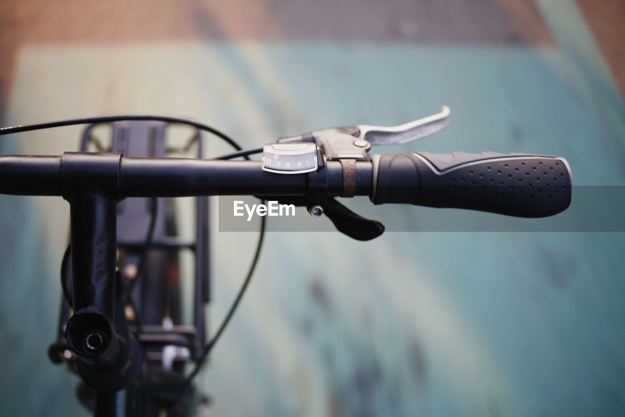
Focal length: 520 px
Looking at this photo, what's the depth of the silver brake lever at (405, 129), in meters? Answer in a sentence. Seen from the camera, the silver brake lever at (405, 129) lies at a depth of 0.374 meters.
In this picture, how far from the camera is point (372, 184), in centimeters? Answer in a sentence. The range from the camera to point (372, 184) is 33.1 centimeters.
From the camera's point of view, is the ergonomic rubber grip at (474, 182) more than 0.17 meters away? yes
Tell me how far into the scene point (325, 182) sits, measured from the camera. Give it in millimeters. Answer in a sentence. The z-distance from the camera to point (325, 182) is 331 millimeters.
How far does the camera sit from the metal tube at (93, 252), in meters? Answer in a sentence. The camera is separated from the metal tube at (93, 252) by 0.315 meters.
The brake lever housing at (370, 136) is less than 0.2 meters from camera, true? no
